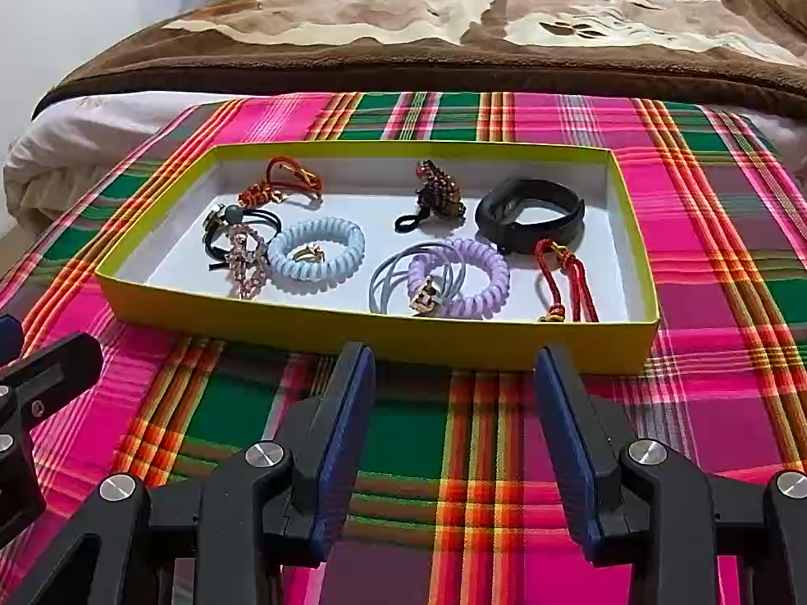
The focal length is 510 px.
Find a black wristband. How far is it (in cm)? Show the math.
Location: (497, 211)
Opposite edges: (476, 216), (582, 216)
Apparent size = 582 - 476 = 106 px
Real size: about 5.9 cm
Distance = focal length * real size / apparent size = 510 * 5.9 / 106 = 28.4 cm
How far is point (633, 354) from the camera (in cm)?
19.6
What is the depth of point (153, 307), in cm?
22.0
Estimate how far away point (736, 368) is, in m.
0.200
